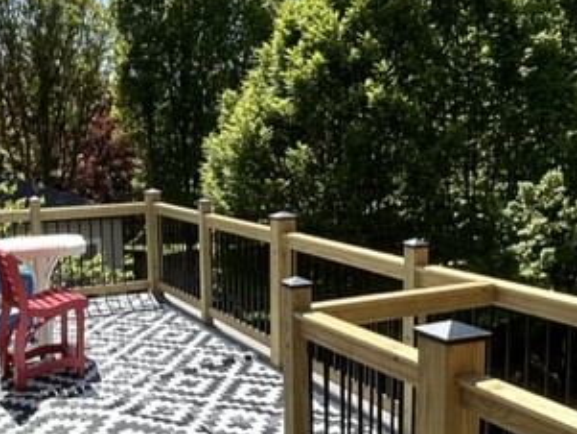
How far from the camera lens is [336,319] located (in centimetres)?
279

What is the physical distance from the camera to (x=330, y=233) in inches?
504

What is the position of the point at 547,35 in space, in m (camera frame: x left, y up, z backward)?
(-4.50, 3.17, -13.72)

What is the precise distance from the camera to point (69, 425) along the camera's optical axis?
420 cm

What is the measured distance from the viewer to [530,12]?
1381 cm

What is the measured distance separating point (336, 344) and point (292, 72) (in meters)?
10.7

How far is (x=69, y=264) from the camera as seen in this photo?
1089 cm

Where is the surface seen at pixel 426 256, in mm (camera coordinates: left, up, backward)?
(-704, -209, -3880)

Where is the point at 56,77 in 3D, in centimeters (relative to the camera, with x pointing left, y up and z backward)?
(575, 344, -1773)

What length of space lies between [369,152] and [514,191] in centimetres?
305

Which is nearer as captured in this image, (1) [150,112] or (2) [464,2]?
(2) [464,2]

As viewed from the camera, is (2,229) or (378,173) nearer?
(2,229)

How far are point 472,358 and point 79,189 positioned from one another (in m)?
18.1

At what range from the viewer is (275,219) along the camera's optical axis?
5056 mm

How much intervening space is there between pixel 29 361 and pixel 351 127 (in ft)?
26.7

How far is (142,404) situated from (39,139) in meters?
14.8

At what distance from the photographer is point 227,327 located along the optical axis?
6.27m

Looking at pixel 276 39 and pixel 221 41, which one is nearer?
pixel 276 39

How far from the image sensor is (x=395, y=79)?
12920 mm

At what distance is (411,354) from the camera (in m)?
2.31

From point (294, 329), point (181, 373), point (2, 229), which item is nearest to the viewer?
point (294, 329)

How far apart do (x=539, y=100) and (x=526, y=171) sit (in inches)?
49.3

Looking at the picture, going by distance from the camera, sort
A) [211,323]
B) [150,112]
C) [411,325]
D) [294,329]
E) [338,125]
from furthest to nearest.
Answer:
[150,112]
[338,125]
[211,323]
[411,325]
[294,329]
